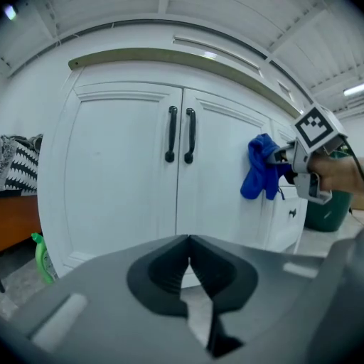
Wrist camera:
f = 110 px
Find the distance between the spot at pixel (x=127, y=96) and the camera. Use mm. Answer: Depth: 182 millimetres.
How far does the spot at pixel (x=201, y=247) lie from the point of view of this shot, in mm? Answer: 83 millimetres or so.
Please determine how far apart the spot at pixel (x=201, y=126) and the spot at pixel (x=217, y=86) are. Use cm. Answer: roughly 15.0 centimetres
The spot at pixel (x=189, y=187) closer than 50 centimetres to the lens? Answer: yes
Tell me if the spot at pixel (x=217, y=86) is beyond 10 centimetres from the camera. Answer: yes
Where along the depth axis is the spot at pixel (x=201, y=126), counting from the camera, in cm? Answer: Depth: 21.5 centimetres.
